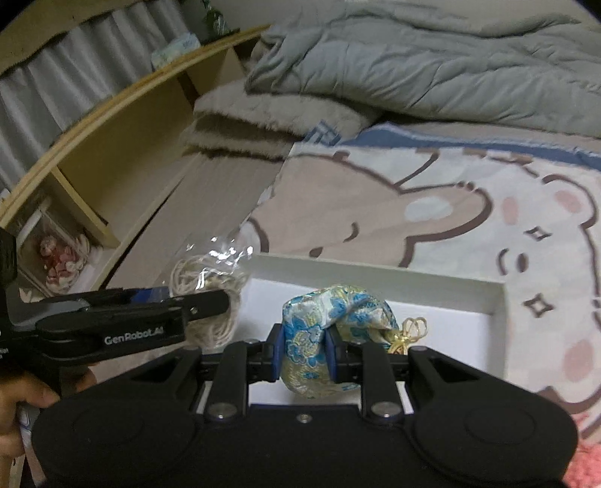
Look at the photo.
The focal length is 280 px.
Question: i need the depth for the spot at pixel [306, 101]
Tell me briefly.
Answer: In this image, the depth of the spot at pixel [306, 101] is roughly 528 millimeters.

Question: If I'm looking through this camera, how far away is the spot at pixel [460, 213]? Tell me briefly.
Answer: The distance from the camera to the spot at pixel [460, 213] is 315 millimeters.

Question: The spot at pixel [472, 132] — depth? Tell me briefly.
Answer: Seen from the camera, the spot at pixel [472, 132] lies at a depth of 436 millimeters.

